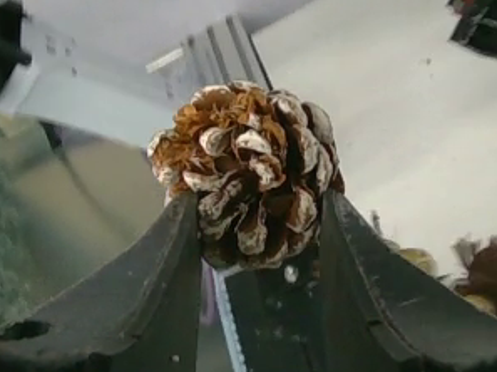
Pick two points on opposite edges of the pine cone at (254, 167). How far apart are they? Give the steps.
Physical span ≈ 4.2 cm
Opposite edges: (202, 88), (305, 245)
Span in the image = √((305 − 202)² + (245 − 88)²) = 188 px
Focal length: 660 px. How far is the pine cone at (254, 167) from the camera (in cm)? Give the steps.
Depth = focal length × physical span / span in the image = 660 × 4.2 / 188 = 14.7 cm
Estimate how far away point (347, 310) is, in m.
0.082
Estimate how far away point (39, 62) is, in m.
0.458
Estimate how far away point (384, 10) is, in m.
0.800
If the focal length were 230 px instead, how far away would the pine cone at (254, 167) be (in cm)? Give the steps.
Depth = focal length × physical span / span in the image = 230 × 4.2 / 188 = 5.1 cm
